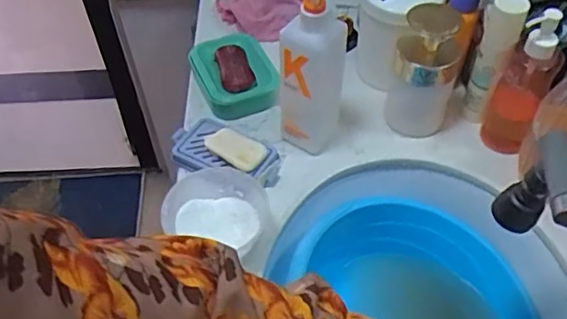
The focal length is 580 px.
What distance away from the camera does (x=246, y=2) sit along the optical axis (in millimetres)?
898

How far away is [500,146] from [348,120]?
201 millimetres

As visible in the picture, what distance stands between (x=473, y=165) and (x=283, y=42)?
1.002 ft

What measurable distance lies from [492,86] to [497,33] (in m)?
0.07

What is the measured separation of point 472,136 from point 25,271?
655 millimetres

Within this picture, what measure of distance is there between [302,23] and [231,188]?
0.21 meters

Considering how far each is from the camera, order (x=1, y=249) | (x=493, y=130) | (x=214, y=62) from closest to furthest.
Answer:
1. (x=1, y=249)
2. (x=493, y=130)
3. (x=214, y=62)

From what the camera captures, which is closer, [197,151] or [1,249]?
[1,249]

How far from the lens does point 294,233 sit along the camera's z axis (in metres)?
0.71

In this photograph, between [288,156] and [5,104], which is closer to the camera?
[288,156]

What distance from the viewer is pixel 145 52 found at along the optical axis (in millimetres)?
1239

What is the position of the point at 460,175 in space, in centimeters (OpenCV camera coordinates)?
(22.6, 2.0, 75.0)

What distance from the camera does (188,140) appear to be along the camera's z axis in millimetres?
753

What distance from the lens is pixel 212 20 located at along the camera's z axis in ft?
3.63

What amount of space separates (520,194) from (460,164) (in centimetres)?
25.2

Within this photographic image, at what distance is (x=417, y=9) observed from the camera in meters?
0.71

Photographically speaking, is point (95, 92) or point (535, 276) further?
point (95, 92)

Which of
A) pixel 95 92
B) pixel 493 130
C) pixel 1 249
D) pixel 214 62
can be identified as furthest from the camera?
pixel 95 92

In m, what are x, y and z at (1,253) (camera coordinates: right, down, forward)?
(-0.112, 0.037, 0.232)

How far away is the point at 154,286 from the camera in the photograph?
30.9cm

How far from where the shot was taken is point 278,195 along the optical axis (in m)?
0.73

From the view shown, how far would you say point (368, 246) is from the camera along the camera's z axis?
795 millimetres

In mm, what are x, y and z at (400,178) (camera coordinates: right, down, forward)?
(152, 25, 766)
